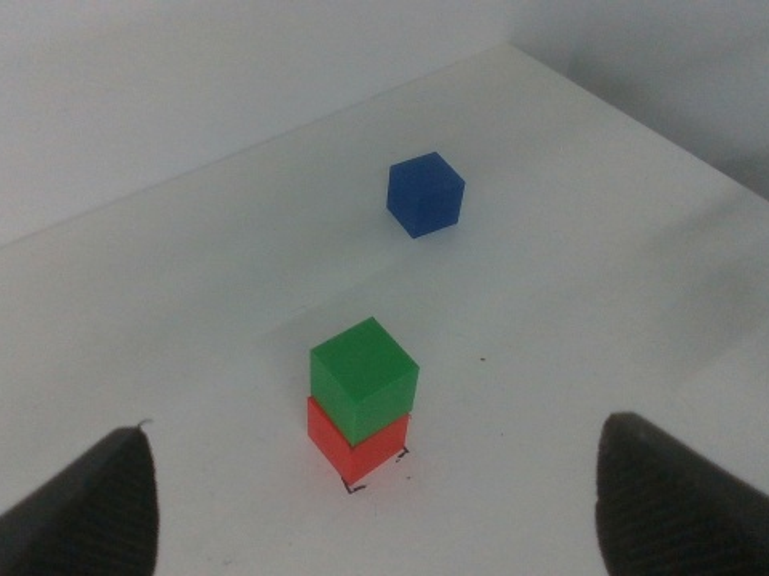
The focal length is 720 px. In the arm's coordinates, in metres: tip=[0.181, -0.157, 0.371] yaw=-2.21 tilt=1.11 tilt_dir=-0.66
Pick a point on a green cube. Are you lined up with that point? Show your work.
Green cube: at (364, 370)
Where the gripper would land if lowered vertically: below the image
Error right in the image: about 0.011 m
Error up in the image: about 0.201 m
Image right, in the arm's axes = (cos(yaw), sin(yaw)) = (cos(-2.21), sin(-2.21)) = (-0.597, -0.803)
Image up, in the arm's axes = (-sin(yaw), cos(yaw)) = (0.803, -0.597)
Move = error right * image right + error up * image up = 0.011 * (-0.597, -0.803) + 0.201 * (0.803, -0.597) = (0.155, -0.129) m
New position = tip + move = (0.181, -0.157) + (0.155, -0.129) = (0.336, -0.286) m
Length of the move = sqrt(0.155^2 + (-0.129)^2) = 0.202 m
Lined up (within 0.02 m)? 0.202 >= 0.02, so no
